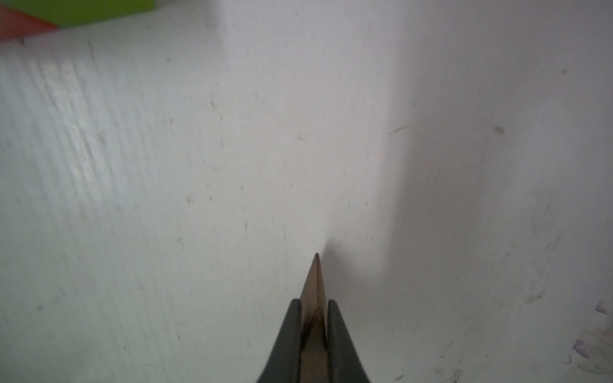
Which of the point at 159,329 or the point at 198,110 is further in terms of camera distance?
the point at 159,329

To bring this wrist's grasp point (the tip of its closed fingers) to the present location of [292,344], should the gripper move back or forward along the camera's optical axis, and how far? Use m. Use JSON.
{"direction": "back", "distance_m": 0.027}

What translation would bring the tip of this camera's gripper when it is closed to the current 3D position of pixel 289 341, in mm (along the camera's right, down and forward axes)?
(-6, -5, -25)

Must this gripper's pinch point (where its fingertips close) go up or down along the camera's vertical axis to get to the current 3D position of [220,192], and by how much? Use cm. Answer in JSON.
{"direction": "up", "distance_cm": 4.9}

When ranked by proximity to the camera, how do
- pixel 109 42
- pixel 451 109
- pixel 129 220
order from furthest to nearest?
pixel 451 109 > pixel 129 220 > pixel 109 42

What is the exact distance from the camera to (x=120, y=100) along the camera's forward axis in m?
0.082

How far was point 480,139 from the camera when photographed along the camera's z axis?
0.127 meters

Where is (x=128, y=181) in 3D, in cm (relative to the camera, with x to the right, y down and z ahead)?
(-7.6, -0.3, 9.1)

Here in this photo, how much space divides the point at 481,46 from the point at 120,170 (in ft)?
0.588

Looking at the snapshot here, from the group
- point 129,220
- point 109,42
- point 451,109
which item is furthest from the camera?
point 451,109

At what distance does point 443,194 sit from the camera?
0.133 meters

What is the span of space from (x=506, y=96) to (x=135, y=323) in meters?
0.232

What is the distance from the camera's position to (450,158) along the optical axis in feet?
0.413

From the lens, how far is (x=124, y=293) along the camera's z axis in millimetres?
104

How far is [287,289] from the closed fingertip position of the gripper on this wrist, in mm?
34

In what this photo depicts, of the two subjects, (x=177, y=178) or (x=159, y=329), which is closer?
(x=177, y=178)

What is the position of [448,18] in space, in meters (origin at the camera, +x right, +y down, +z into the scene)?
(0.067, -0.076, 0.102)

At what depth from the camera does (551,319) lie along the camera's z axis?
0.209 m

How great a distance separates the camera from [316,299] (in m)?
0.089

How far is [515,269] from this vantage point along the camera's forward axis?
0.172m

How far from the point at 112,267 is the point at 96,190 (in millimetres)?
35

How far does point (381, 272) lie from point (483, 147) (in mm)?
95

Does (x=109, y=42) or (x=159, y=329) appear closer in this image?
(x=109, y=42)

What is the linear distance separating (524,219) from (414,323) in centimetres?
10.7

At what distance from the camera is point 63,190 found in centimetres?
8.6

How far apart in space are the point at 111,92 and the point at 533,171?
23.6 centimetres

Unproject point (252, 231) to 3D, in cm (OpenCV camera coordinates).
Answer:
(-2.8, 2.0, 11.0)
